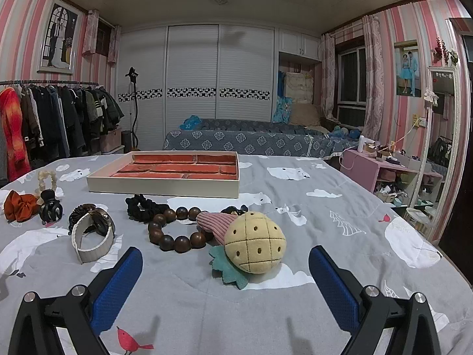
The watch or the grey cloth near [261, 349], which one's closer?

The grey cloth

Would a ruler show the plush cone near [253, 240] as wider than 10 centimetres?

No

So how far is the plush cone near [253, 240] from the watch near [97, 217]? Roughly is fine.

21 centimetres

